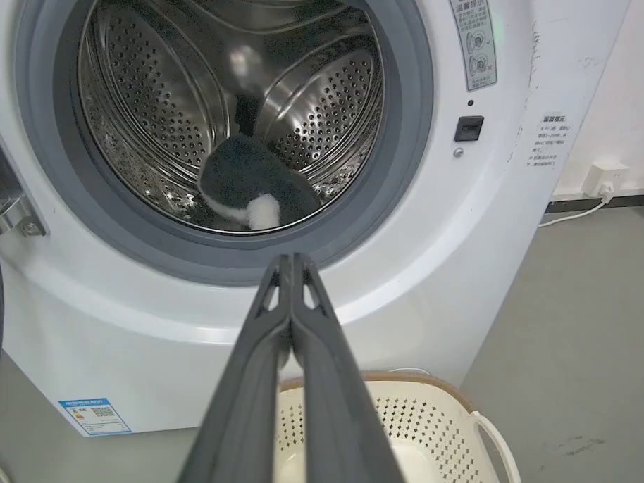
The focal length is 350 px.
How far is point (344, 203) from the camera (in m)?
0.39
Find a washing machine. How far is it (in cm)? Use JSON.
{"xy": [451, 247], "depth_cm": 36.0}
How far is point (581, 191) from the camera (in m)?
0.98
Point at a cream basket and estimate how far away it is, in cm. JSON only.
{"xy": [409, 415], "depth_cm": 50.3}
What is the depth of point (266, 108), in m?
0.65
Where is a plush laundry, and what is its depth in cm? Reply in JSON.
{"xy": [250, 186], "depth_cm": 55.2}
